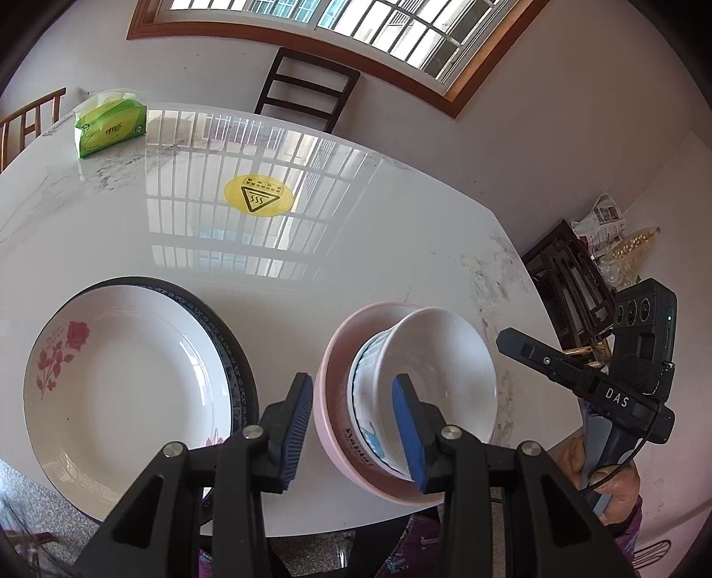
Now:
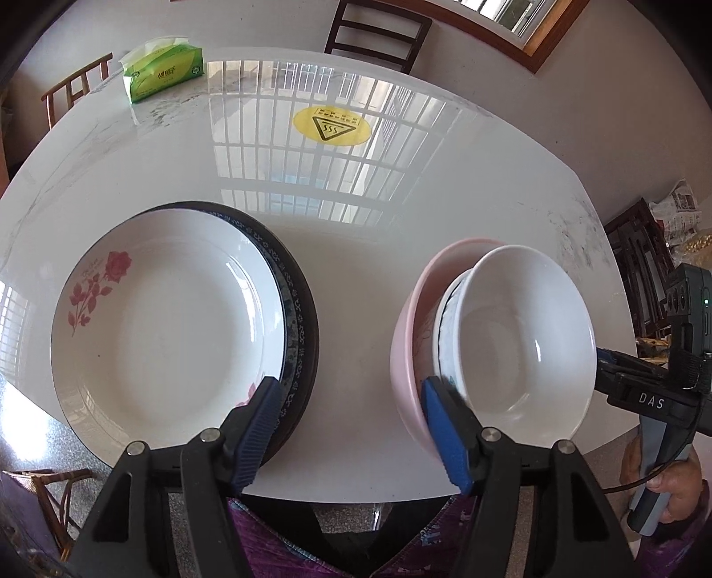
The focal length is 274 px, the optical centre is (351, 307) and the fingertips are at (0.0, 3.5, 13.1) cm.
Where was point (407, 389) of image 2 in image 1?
[329, 441]
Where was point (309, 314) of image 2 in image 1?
[247, 377]
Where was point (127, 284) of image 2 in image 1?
[87, 352]
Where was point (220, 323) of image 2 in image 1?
[173, 389]
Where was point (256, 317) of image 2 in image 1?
[205, 384]
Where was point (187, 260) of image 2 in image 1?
[138, 332]
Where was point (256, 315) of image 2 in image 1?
[203, 382]
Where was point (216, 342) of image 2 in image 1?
[173, 406]
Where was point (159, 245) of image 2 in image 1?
[113, 317]
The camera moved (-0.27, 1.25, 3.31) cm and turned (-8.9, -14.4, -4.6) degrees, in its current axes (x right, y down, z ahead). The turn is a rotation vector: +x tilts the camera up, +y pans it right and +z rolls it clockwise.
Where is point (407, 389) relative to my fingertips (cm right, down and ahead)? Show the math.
Match in image 1: (329, 441)
Lens distortion: too large to triangulate
Depth: about 10.9 cm
Right of the camera: about 2.4 cm
Down from the camera: about 3.4 cm
Offset = (right, down, depth) - fingertips = (2.4, 3.4, 10.9) - (0.0, 3.5, 13.1) = (2.4, -0.1, -2.2) cm
Between the fingers? maybe
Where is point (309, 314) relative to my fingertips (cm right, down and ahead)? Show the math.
Match in image 1: (247, 377)
Lens distortion: too large to triangulate
Depth: about 16.8 cm
Right of the camera = (x - centre x) * depth / focal length = (309 - 351) * 16.8 / 274 = -2.6 cm
Down from the camera = (y - centre y) * depth / focal length = (314 - 307) * 16.8 / 274 = 0.4 cm
Offset = (right, down, depth) - fingertips = (-2.6, 0.4, 16.8) - (0.0, 3.5, 13.1) = (-2.6, -3.1, 3.7) cm
Between the fingers? no
